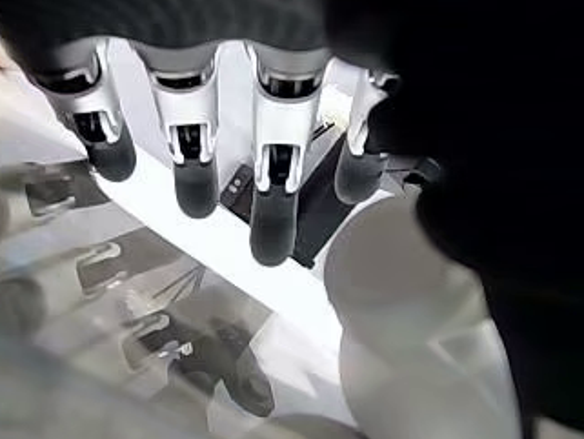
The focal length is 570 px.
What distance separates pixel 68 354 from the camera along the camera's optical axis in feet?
0.395

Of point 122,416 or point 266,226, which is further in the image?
point 266,226

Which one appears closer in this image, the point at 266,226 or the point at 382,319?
the point at 382,319

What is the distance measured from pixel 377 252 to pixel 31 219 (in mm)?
98

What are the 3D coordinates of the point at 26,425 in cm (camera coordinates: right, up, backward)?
(-4.5, -3.4, -9.0)

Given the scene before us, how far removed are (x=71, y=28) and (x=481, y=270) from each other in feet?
0.216

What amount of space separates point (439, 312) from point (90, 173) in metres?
0.131

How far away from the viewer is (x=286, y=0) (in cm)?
7.2

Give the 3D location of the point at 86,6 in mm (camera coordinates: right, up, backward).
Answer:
(-28, 29, -80)

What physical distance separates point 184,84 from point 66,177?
0.084 metres

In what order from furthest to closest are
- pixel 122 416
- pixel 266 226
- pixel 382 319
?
1. pixel 266 226
2. pixel 382 319
3. pixel 122 416

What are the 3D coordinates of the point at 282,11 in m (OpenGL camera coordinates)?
(-0.001, 0.026, -0.077)

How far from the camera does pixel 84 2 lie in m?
0.079

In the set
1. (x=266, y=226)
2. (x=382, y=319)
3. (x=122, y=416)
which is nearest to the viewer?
(x=122, y=416)

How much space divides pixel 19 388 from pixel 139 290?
0.082 m

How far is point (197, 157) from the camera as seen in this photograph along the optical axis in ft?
0.483

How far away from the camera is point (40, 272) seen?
14.4 centimetres

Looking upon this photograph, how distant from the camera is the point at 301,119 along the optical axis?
13.6cm

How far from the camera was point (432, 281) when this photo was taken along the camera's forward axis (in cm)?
13.1

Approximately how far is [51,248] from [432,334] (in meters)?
0.106

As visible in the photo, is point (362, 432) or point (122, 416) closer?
point (122, 416)

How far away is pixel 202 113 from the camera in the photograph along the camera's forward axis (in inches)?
5.38

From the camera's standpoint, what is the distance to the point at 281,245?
17.6 cm
